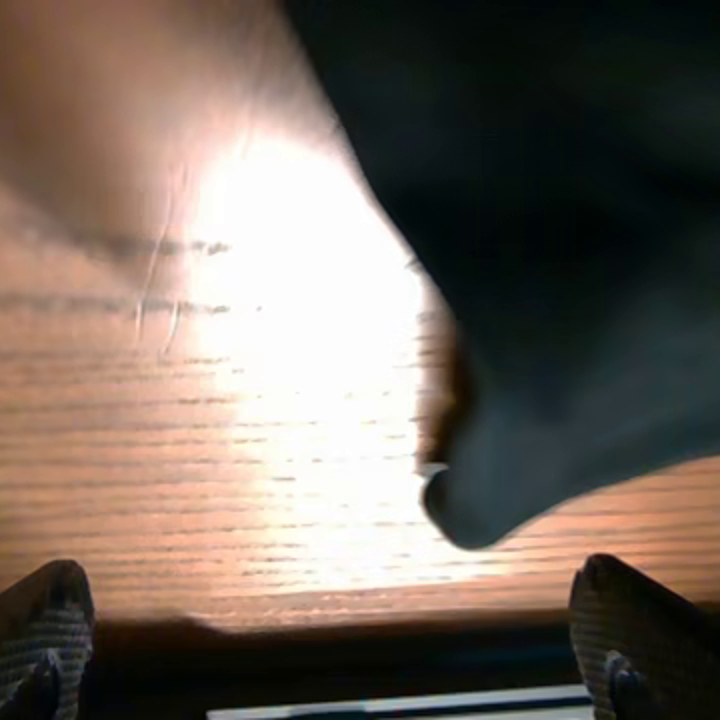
the black garment seen at (669, 171) offset from the gripper tips along pointing direction ... 5 centimetres
lateral correction for the black garment seen at (669, 171) ... right
the black garment seen at (669, 171) vert. offset from the gripper's centerline, wrist cam ... up 5 centimetres
